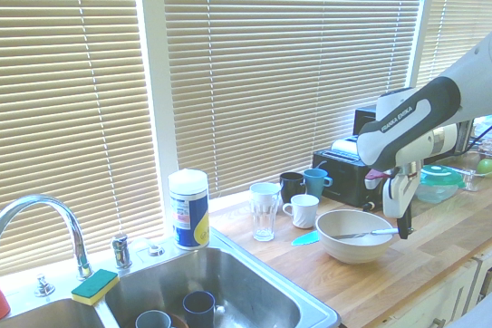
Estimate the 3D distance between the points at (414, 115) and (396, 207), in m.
0.262
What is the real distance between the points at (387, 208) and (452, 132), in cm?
19.3
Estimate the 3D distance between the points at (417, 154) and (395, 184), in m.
0.105
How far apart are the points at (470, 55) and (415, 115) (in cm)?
10.2
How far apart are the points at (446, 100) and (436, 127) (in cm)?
5.5
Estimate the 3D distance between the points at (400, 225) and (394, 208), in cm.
11.7
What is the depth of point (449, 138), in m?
0.653
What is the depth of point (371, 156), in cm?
67.2
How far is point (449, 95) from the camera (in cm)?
49.5
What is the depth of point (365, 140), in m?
0.676
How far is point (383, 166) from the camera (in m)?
0.667
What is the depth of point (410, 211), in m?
0.847
